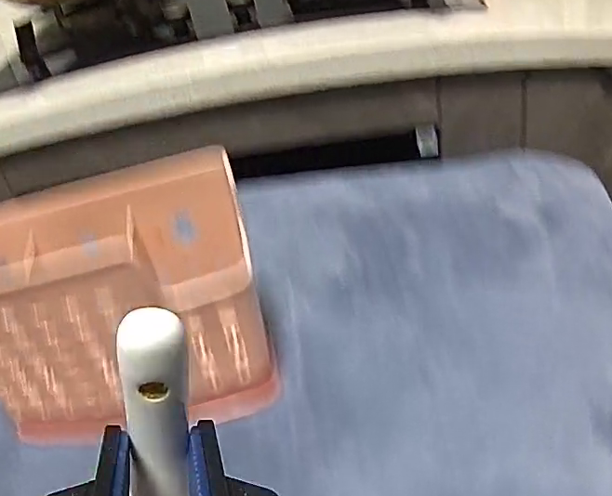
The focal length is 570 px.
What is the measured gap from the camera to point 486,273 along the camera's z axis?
1.386 ft

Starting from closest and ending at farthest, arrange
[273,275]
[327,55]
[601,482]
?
[601,482] < [273,275] < [327,55]

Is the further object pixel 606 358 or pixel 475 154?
pixel 475 154

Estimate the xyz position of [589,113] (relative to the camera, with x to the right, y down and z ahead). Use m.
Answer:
(0.401, -0.187, 0.717)

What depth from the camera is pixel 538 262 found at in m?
0.425

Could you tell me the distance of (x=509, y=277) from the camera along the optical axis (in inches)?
16.39

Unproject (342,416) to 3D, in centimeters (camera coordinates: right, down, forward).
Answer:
(2.5, 10.2, 34.6)

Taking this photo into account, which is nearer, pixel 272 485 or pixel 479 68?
pixel 272 485

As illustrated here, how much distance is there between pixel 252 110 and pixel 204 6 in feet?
1.005

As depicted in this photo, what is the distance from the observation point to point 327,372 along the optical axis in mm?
372

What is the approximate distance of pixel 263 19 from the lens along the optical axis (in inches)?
29.98

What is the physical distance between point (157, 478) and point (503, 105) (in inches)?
28.00

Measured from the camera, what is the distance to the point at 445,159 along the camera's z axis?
760mm

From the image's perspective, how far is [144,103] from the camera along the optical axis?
26.23 inches

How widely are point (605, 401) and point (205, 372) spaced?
0.841 feet

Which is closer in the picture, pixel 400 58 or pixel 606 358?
pixel 606 358

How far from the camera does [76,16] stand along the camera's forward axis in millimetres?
862

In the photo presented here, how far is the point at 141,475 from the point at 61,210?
24.2 centimetres

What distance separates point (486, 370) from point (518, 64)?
0.455 meters

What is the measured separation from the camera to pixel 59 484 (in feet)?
1.055

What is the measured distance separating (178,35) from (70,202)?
0.536 meters

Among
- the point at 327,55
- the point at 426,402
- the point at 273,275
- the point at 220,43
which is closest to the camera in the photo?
the point at 426,402

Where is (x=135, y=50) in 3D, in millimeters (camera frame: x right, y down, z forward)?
(-228, -284, 758)
